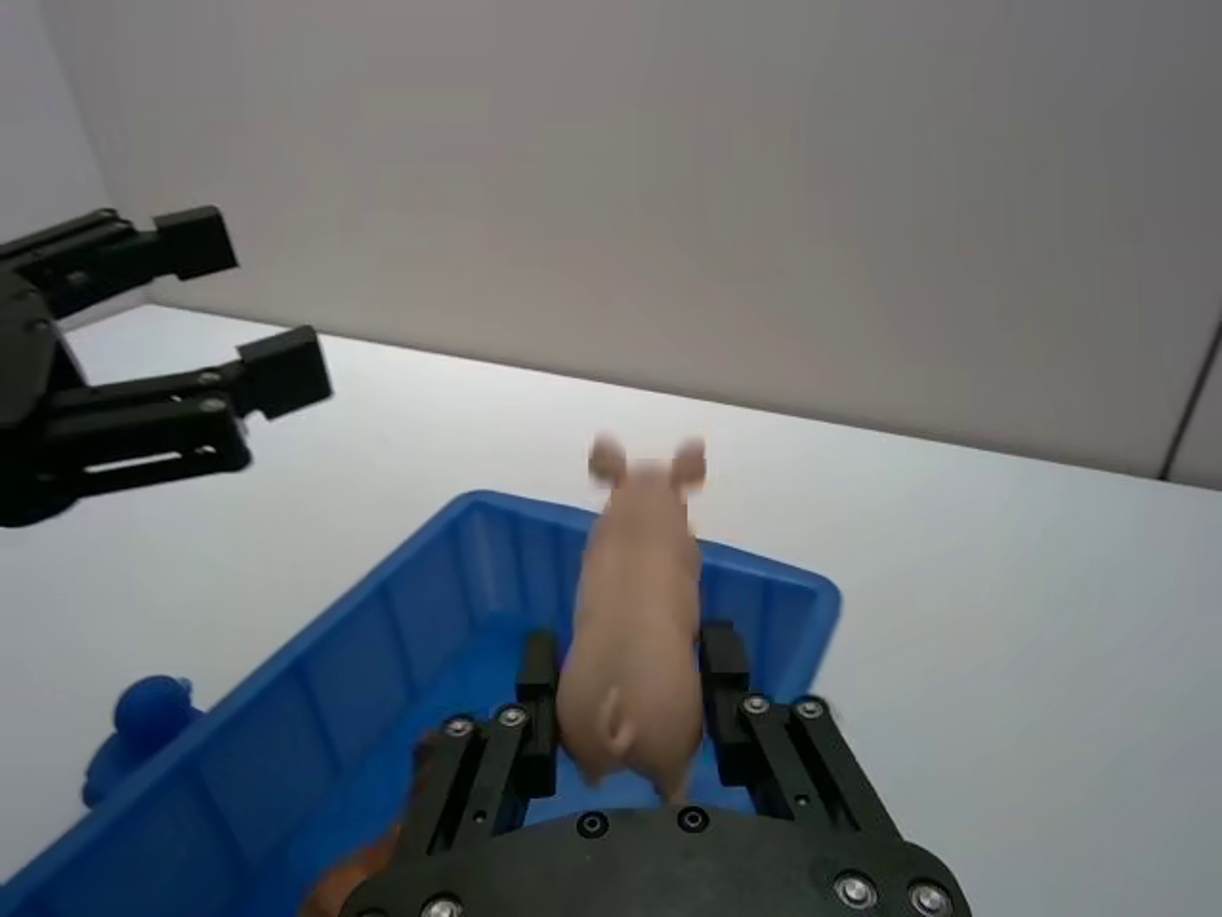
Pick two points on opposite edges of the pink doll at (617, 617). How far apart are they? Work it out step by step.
Actual size ~ 2.6 cm
Opposite edges: (574, 617), (697, 618)
Size in pixels = sqrt((697 - 574)**2 + (618 - 617)**2) = 123 px
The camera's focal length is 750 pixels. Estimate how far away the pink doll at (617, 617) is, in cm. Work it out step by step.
Distance from the camera = focal length * actual size / size in pixels = 750 * 2.6 / 123 = 15.9 cm
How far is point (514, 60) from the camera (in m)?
0.516
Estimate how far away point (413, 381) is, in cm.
62.4
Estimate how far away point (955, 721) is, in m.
0.322
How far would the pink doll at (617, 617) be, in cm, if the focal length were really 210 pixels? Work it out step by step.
Distance from the camera = focal length * actual size / size in pixels = 210 * 2.6 / 123 = 4.4 cm
